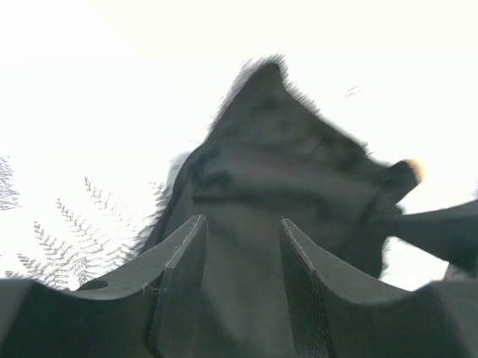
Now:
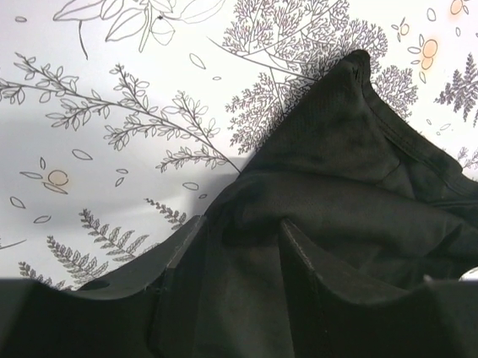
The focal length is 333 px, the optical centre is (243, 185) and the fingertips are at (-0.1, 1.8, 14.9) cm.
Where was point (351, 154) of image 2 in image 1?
[283, 134]
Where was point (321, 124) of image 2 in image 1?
[255, 111]
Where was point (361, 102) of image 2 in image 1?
[282, 97]
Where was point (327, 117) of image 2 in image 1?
[259, 106]
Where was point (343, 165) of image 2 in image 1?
[278, 141]
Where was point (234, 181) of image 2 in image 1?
[196, 151]
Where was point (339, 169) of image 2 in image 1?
[276, 144]
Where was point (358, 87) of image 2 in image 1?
[277, 86]
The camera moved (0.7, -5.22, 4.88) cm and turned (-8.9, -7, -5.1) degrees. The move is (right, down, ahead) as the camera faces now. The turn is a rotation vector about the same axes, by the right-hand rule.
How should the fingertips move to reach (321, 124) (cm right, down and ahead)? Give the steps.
In image 1: (255, 111)
Lens distortion: small
With the camera's turn undone = (255, 111) rotated by (8.9, 7, 5.1) degrees = (307, 56)
Disparity in y = 56 - 124 = -68 px
Pixels from centre = 56 - 185 = -129 px
Depth = (focal length * move down - pixels from centre * move ahead) / disparity = (333 * (-5.22) - (-129) * 4.88) / (-68) = (-1738.26 - (-629.52)) / (-68) = -1108.74 / (-68) = 16.3 cm
Right of the camera = (x - centre x) * depth / focal length = (321 - 243) * 16.3 / 333 = 3.8 cm
Down from the camera = (y - centre y) * depth / focal length = (124 - 185) * 16.3 / 333 = -3.0 cm
From the fingertips = (right, down, depth) - fingertips = (3.8, -3.0, 16.3) - (-0.1, 1.8, 14.9) = (3.9, -4.8, 1.4) cm
Between the fingers? no
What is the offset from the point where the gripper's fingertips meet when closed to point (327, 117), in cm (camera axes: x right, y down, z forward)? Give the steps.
In image 1: (259, 106)
Lens distortion: small
With the camera's turn undone = (259, 106) rotated by (8.9, 7, 5.1) degrees = (312, 51)
Disparity in y = 51 - 117 = -66 px
Pixels from centre = 51 - 185 = -134 px
Depth = (focal length * move down - pixels from centre * move ahead) / disparity = (333 * (-5.22) - (-134) * 4.88) / (-66) = (-1738.26 - (-653.92)) / (-66) = -1084.34 / (-66) = 16.4 cm
Right of the camera = (x - centre x) * depth / focal length = (327 - 243) * 16.4 / 333 = 4.1 cm
Down from the camera = (y - centre y) * depth / focal length = (117 - 185) * 16.4 / 333 = -3.3 cm
From the fingertips = (right, down, depth) - fingertips = (4.1, -3.3, 16.4) - (-0.1, 1.8, 14.9) = (4.2, -5.1, 1.5) cm
Between the fingers? no
